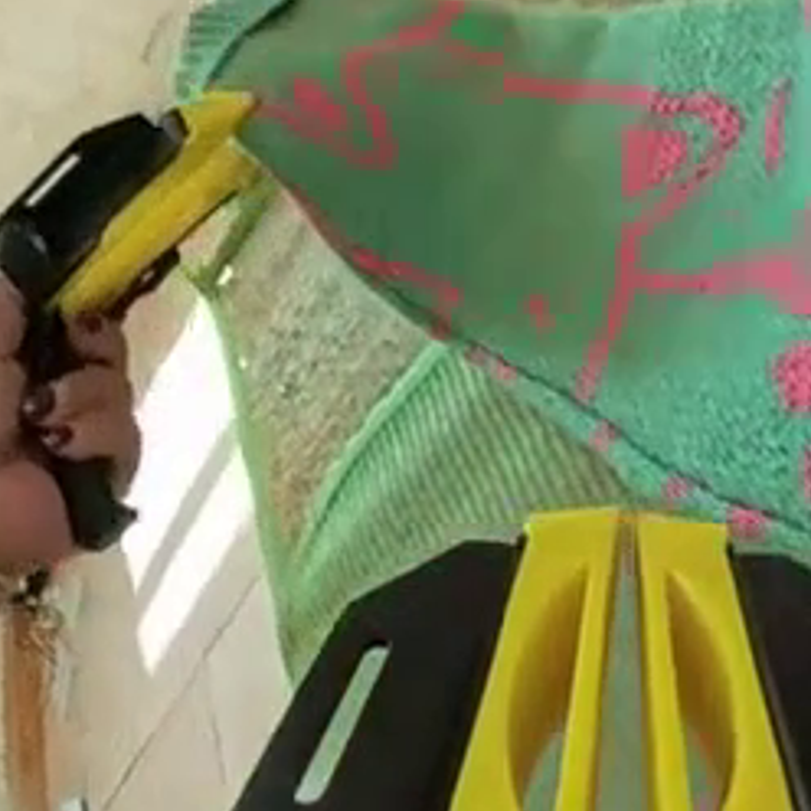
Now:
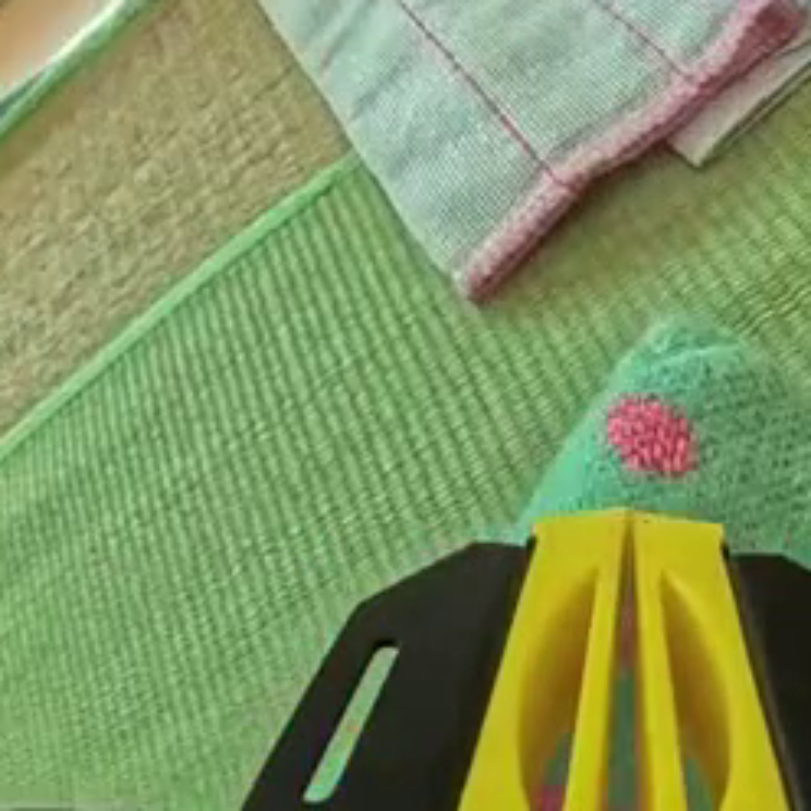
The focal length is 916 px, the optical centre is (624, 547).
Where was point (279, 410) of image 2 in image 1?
out of view
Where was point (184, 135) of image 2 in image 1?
out of view
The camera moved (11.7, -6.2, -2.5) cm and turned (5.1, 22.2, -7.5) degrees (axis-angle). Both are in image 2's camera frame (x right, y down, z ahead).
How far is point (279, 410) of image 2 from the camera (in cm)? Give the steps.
Match in image 1: out of view, so can't triangulate
Estimated depth: about 38.9 cm
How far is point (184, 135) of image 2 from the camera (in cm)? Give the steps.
Match in image 1: out of view, so can't triangulate
Estimated depth: about 48.2 cm
